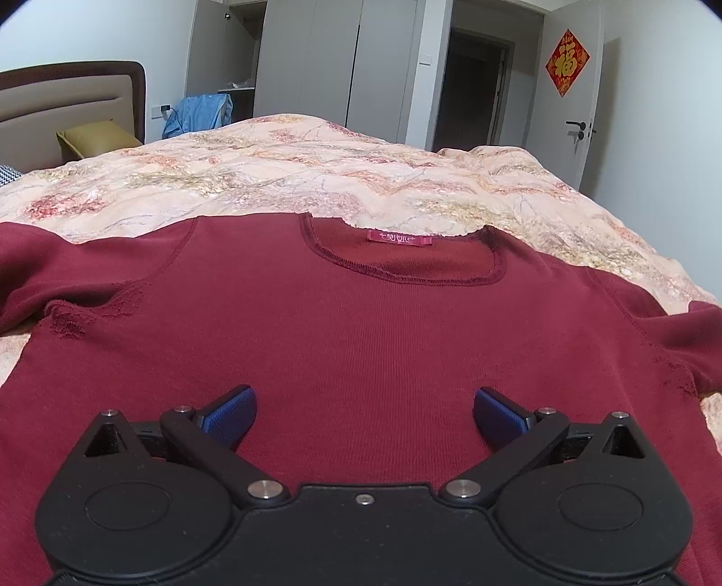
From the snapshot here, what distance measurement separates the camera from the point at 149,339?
0.141 m

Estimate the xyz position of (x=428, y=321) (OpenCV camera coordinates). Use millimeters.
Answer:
(35, 7, 182)

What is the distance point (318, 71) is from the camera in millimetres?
2177

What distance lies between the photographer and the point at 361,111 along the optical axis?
2337mm

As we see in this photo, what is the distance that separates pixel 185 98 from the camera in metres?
1.944

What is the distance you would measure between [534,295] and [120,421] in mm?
252

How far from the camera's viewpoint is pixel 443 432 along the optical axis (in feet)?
0.385

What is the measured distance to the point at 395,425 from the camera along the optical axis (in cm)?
11.9

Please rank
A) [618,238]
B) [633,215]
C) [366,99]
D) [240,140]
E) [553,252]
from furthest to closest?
1. [366,99]
2. [633,215]
3. [240,140]
4. [618,238]
5. [553,252]

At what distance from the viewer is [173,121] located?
76.94 inches

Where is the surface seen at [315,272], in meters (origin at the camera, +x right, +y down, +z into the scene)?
(-0.032, -0.023, 0.217)

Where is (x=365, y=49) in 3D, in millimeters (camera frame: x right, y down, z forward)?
(9, -2034, 2060)

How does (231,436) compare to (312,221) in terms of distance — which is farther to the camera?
(312,221)

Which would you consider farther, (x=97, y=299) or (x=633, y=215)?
(x=633, y=215)

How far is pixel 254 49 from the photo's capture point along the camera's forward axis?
2.584 metres

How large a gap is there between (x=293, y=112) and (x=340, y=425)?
9.338 feet

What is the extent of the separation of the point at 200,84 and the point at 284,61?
2.477ft

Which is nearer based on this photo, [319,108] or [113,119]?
[113,119]

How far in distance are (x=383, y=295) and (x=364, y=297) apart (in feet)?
0.043

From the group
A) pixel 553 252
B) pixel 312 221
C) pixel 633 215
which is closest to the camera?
pixel 312 221

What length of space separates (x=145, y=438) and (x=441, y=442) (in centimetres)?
10.0

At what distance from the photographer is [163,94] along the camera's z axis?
1.791 meters

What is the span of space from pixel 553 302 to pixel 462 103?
431.1 cm
